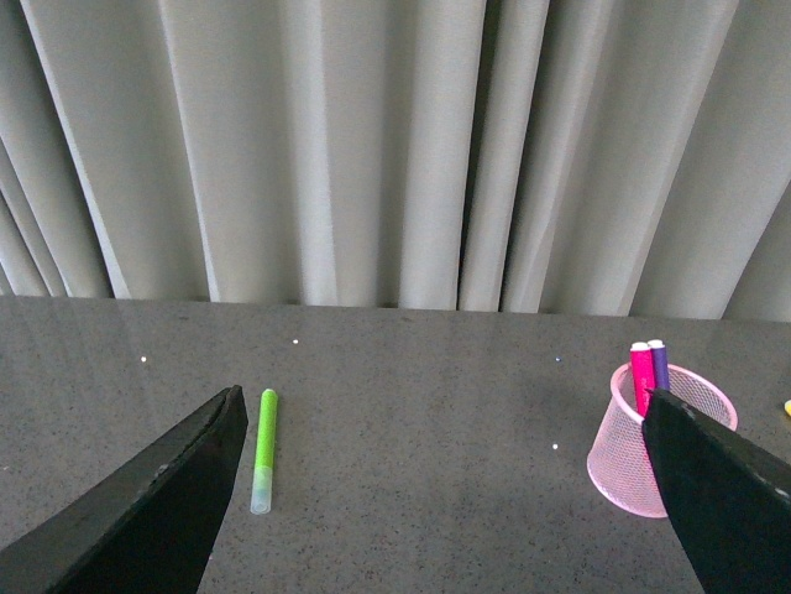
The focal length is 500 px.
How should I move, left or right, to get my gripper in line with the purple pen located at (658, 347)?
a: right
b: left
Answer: a
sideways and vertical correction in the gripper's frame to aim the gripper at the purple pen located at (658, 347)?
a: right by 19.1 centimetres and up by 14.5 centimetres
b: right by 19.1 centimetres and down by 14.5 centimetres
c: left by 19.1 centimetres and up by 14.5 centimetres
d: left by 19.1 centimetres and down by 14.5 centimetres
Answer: b
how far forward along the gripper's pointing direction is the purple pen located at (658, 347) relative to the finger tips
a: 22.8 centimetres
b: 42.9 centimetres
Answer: a
